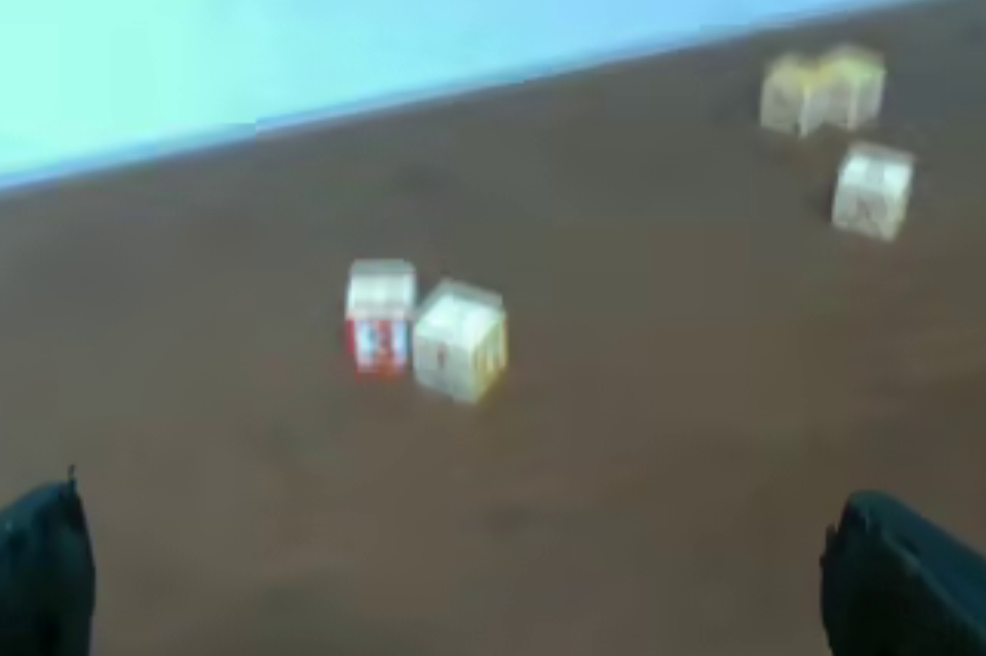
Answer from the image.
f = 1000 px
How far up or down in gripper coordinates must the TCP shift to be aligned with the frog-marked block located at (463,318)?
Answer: 6.4 in down
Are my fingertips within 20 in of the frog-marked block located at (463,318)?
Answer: yes
